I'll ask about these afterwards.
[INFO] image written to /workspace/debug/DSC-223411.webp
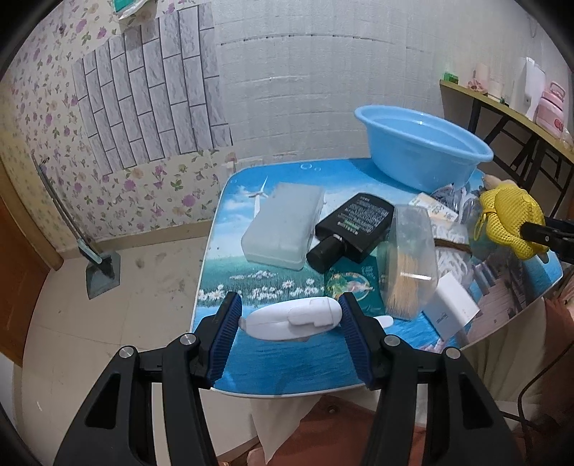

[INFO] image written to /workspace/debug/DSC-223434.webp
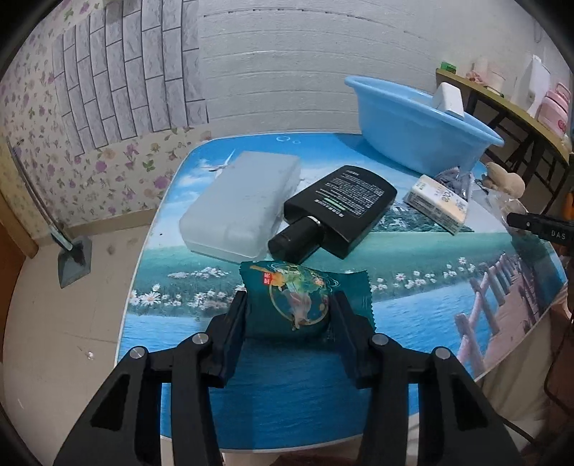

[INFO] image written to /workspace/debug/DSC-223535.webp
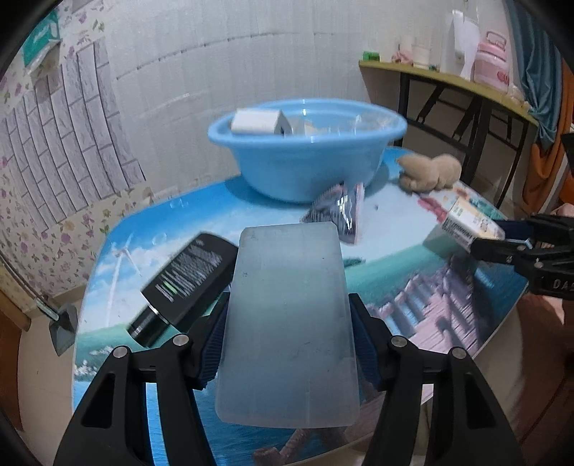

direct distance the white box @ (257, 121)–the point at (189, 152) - 62 centimetres
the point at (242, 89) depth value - 59 centimetres
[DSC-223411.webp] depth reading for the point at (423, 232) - 15 centimetres
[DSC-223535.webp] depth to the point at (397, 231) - 21 centimetres
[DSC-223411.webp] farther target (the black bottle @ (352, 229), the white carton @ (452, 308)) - the black bottle
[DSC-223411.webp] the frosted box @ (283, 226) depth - 21 centimetres
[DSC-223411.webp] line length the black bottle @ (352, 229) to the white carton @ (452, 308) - 12 centimetres
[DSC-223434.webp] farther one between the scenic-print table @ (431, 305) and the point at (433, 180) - the point at (433, 180)
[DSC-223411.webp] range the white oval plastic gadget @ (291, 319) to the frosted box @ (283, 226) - 12 centimetres
